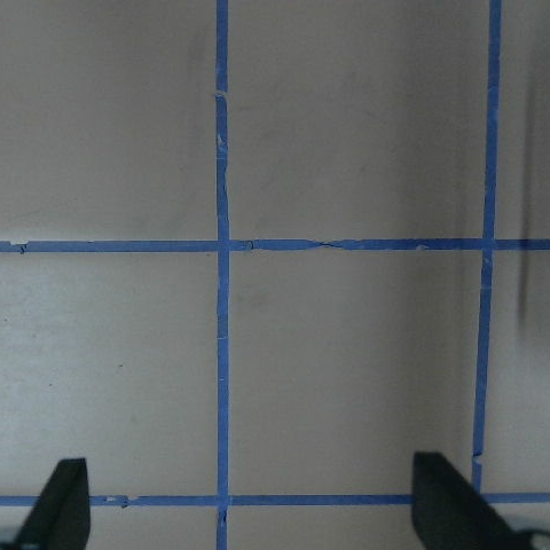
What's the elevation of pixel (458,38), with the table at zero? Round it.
It's 0 cm up.
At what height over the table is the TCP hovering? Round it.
The tips are 32 cm up.
